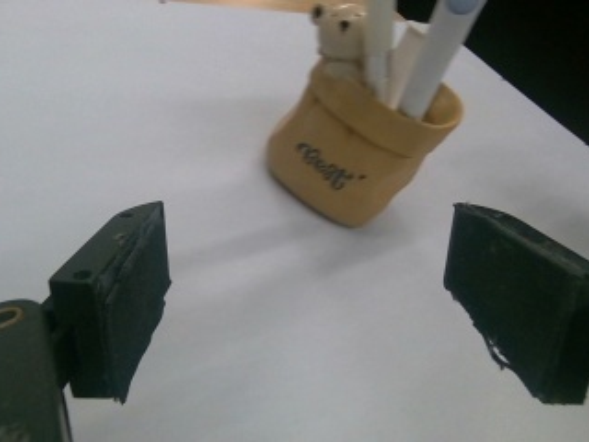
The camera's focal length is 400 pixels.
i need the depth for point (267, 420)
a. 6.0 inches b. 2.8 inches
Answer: a.
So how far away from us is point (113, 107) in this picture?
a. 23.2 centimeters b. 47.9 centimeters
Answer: a.
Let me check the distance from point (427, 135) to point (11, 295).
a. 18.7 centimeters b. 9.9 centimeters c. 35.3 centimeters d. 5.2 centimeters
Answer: a.
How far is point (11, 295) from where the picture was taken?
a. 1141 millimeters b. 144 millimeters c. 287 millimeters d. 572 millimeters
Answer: b.
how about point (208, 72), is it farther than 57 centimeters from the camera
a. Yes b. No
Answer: b.
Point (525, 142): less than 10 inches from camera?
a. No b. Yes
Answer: a.
